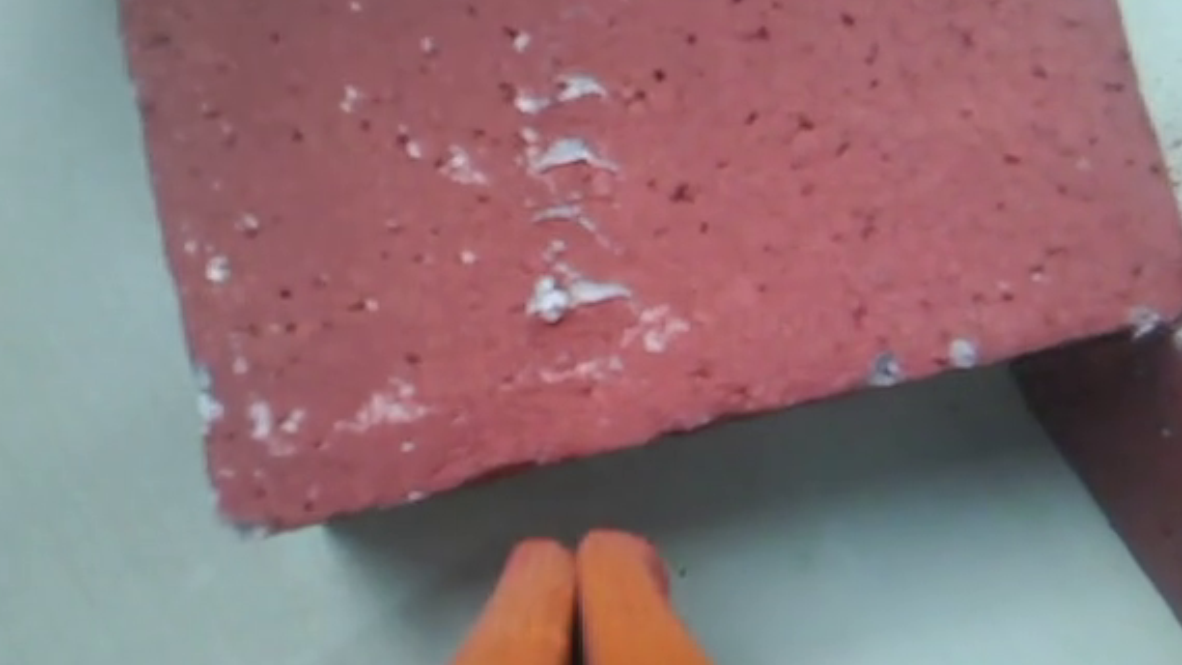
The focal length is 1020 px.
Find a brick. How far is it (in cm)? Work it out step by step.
Location: (631, 183)
Edges: (163, 215), (1118, 25)
Size in the image = sqrt((1118 - 163)^2 + (215 - 25)^2) = 974 px
Physical size: about 11.2 cm
Distance = focal length * physical size / size in the image = 1020 * 11.2 / 974 = 11.7 cm
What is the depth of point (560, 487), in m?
0.161
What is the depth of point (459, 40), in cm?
11.6
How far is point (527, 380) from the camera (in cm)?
11.1
